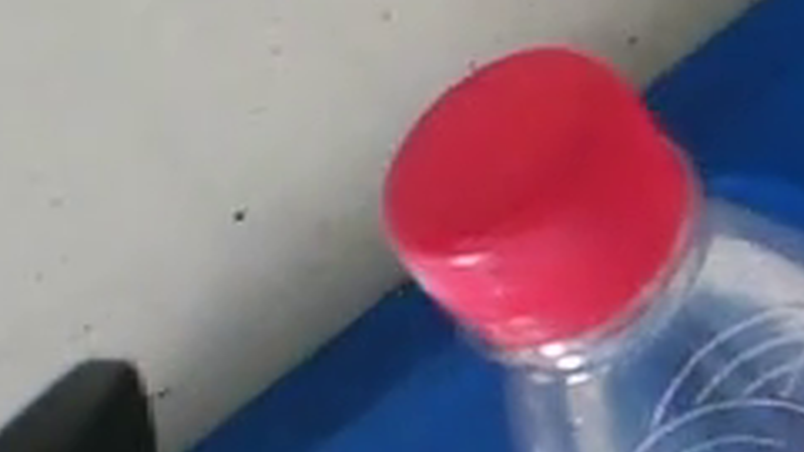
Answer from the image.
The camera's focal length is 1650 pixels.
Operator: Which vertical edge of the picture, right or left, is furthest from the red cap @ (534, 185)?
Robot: Left
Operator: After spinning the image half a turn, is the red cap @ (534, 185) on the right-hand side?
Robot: No
